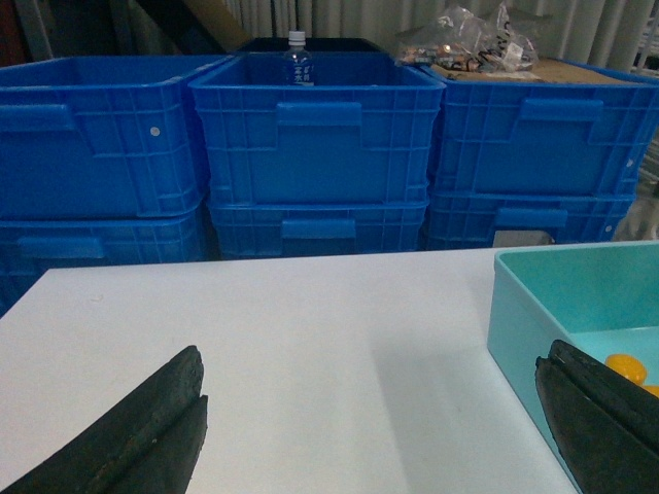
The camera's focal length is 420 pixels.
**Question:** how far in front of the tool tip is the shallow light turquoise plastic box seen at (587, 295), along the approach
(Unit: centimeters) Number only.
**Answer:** 25

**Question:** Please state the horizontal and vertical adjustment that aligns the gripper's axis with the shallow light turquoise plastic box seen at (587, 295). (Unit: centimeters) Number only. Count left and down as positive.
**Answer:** -23, 16

